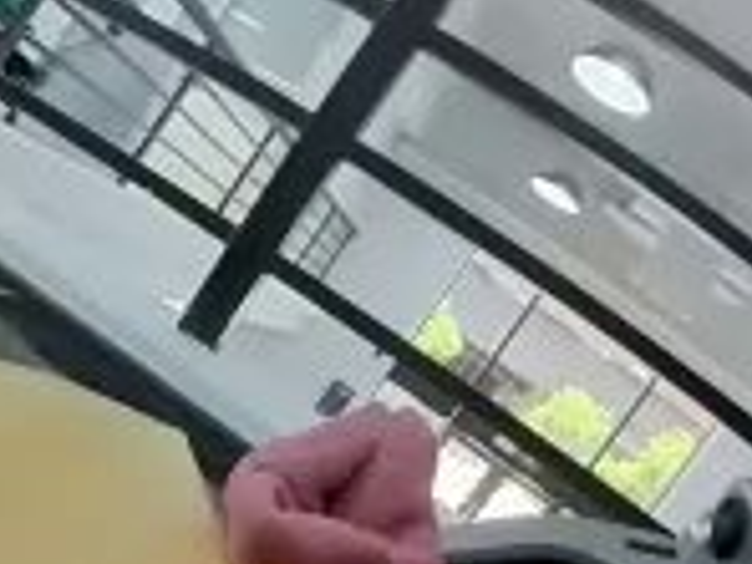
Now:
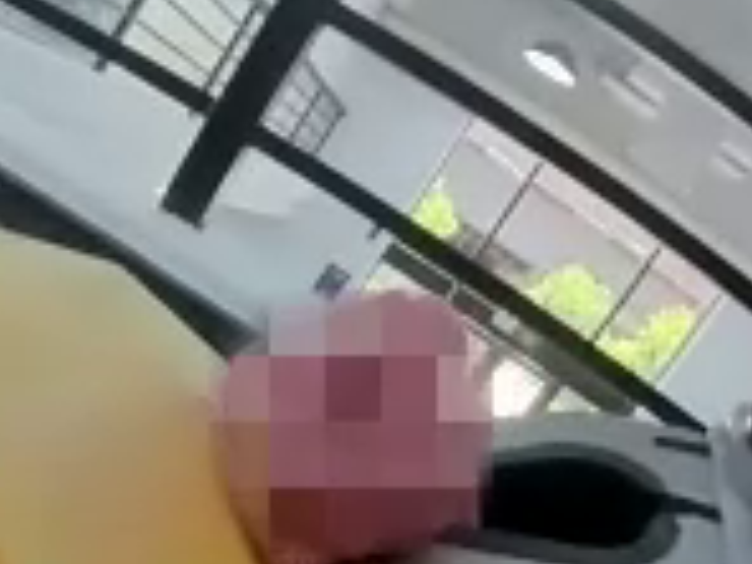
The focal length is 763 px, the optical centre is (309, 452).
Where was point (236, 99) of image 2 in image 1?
[255, 227]
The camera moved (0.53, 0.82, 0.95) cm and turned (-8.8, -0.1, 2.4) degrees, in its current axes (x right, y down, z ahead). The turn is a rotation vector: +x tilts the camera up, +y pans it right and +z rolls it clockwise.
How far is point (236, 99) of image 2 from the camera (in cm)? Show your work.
In image 1: (255, 227)
Lens distortion: too large to triangulate
Estimated depth ≈ 88.5 cm
